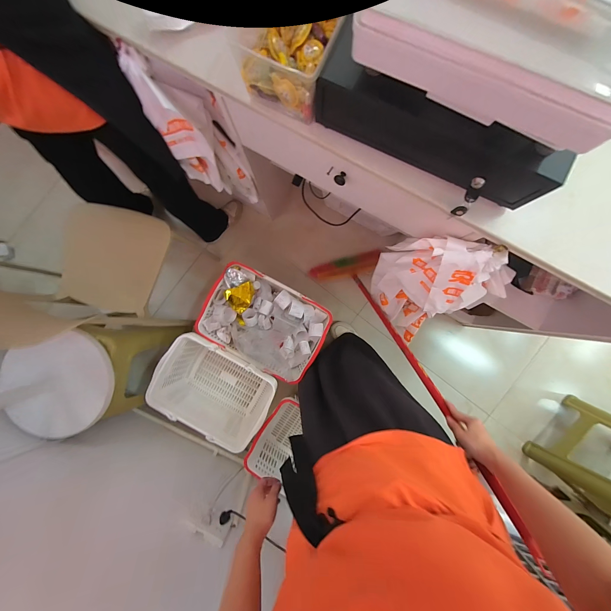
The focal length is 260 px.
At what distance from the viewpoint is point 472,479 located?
15.98 inches

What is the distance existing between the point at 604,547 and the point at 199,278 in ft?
4.241

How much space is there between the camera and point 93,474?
89.5cm

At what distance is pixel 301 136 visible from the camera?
517mm

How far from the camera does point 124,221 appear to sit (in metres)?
1.019

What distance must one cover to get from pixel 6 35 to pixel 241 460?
1.255m

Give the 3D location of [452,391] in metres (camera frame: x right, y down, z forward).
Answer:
(0.671, 0.393, 1.187)

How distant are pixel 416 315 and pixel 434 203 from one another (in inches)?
13.04

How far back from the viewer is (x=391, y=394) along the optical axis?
2.009 feet

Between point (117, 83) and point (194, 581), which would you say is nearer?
point (117, 83)

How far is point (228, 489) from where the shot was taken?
0.935m

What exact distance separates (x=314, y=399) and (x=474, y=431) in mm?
387

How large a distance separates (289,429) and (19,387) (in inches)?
36.53

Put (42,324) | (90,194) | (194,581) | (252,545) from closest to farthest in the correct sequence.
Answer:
(252,545) → (194,581) → (90,194) → (42,324)

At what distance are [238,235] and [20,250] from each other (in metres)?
0.956

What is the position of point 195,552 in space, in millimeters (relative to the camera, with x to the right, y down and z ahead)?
(-299, 675, 709)

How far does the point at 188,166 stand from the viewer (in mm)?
775

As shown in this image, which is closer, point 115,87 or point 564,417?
point 115,87

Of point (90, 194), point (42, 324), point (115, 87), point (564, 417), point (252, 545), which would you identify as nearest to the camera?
point (252, 545)

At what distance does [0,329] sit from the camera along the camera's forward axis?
2.741ft

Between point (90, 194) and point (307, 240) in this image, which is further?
point (307, 240)

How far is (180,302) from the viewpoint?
1.188 m

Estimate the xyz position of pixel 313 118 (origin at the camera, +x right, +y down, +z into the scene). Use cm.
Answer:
(1.5, -34.2, 47.5)
